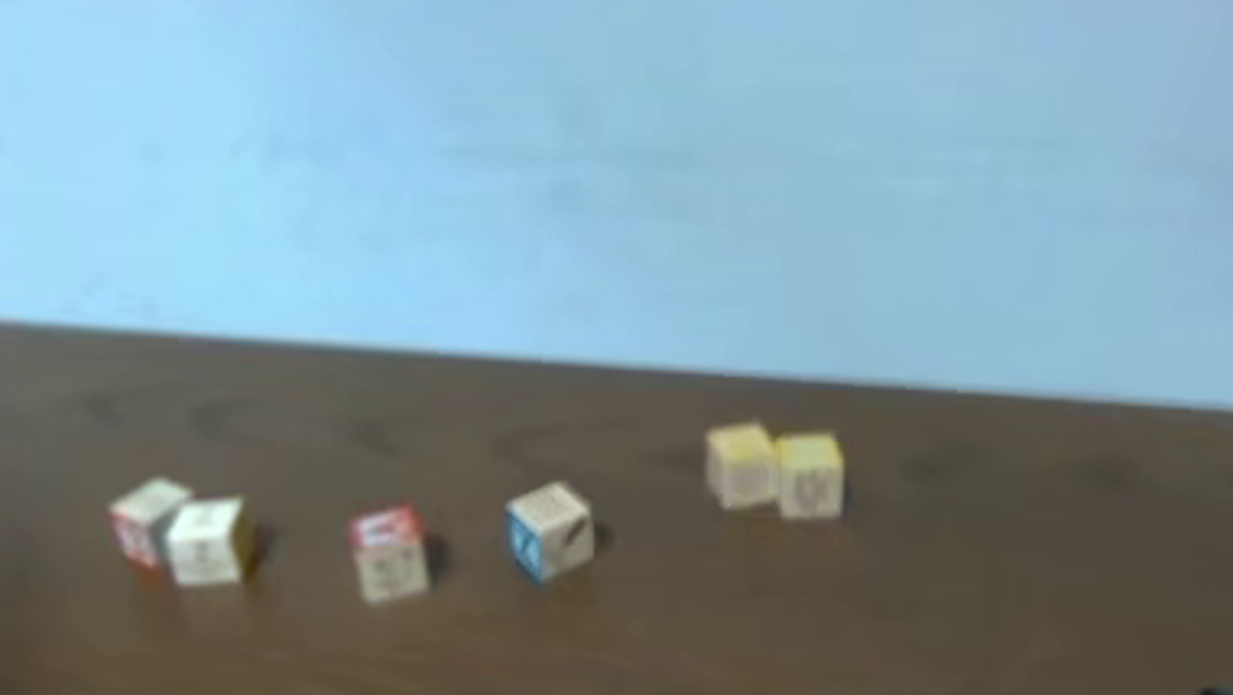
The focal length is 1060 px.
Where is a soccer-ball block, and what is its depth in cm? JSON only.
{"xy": [549, 514], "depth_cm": 49.2}
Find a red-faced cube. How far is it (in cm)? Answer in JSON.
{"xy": [390, 530], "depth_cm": 48.7}
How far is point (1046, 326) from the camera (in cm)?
59.7
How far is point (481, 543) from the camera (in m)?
0.524
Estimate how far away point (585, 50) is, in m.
0.590
